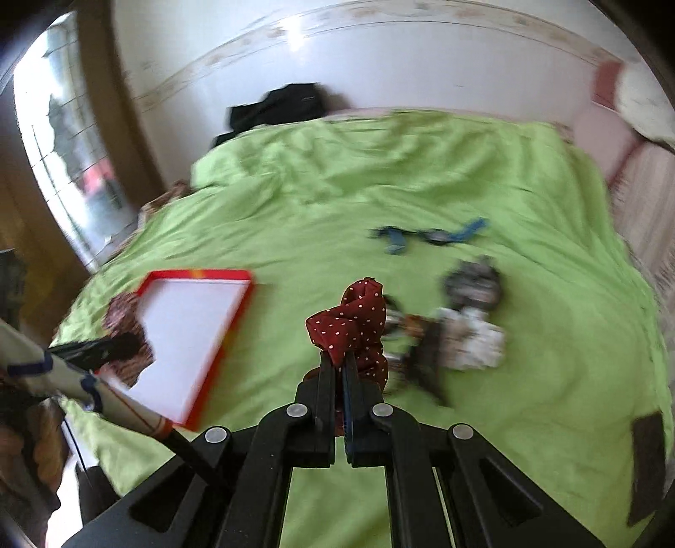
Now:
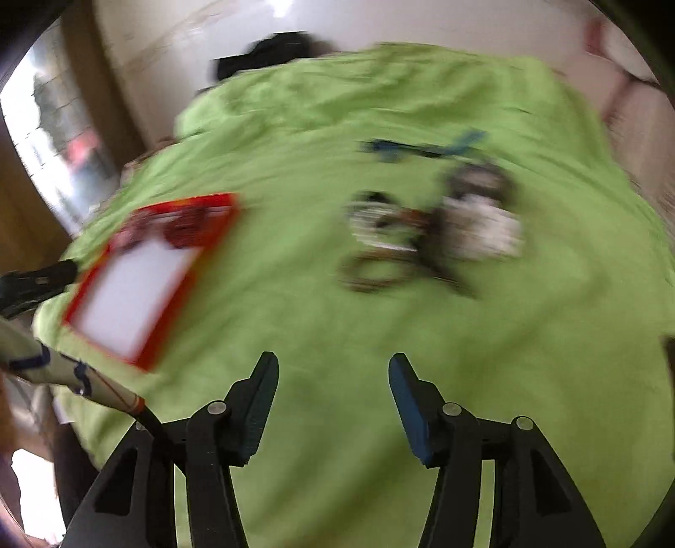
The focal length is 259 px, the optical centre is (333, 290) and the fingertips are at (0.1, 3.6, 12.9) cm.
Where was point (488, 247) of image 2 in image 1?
[473, 361]
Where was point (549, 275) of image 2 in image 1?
[527, 381]
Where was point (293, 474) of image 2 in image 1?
[306, 530]
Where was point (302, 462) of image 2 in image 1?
[313, 523]
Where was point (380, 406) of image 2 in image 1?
[373, 490]
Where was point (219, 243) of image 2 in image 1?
[239, 328]
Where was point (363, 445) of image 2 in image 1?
[360, 514]
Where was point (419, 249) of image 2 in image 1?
[413, 359]
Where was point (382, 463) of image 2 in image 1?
[372, 527]
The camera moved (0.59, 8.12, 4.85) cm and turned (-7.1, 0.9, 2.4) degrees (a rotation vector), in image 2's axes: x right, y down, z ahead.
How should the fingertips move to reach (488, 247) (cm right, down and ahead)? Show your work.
Same point in image 1: (473, 361)
Lens distortion: too large to triangulate
Depth by eye ≈ 21.7 cm
Right of the camera ≈ 15.1 cm
Down from the camera ≈ -4.2 cm
From the fingertips = (right, down, depth) - fingertips = (15.1, -4.2, 21.7) - (0.1, 3.6, 12.9) = (15.0, -7.8, 8.8) cm
Between the fingers? no
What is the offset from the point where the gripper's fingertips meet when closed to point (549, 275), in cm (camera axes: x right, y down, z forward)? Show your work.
Same point in image 1: (527, 381)
Lens distortion: too large to triangulate
Depth by eye ≈ 19.6 cm
Right of the camera ≈ 22.1 cm
Down from the camera ≈ -1.6 cm
From the fingertips = (right, down, depth) - fingertips = (22.1, -1.6, 19.6) - (0.1, 3.6, 12.9) = (22.0, -5.2, 6.7) cm
Between the fingers? no
